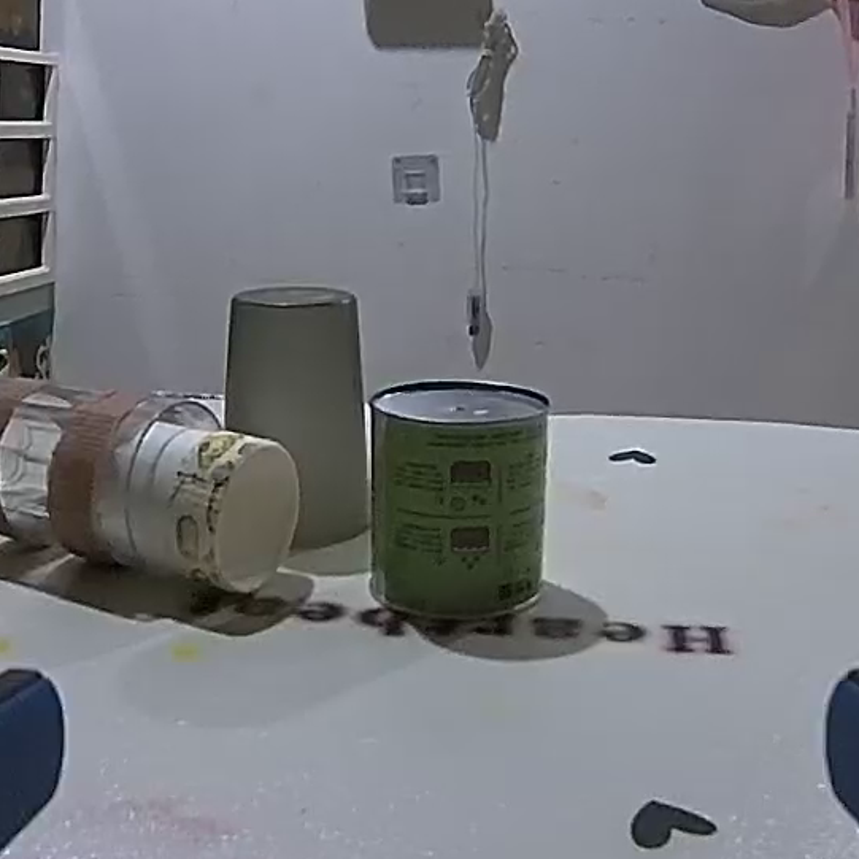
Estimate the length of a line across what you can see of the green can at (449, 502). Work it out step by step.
True span ≈ 7.1 cm
Endpoints: (368, 501), (546, 505)
Span in the image = sqrt((546 - 368)^2 + (505 - 501)^2) = 178 px
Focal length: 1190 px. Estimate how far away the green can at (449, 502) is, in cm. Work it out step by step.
Distance from the camera = focal length * true span / span in the image = 1190 * 7.1 / 178 = 47.5 cm
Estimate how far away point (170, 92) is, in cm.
140.4
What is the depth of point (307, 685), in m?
0.412
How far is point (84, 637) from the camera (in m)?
0.440
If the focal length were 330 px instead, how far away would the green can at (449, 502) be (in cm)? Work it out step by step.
Distance from the camera = focal length * true span / span in the image = 330 * 7.1 / 178 = 13.2 cm
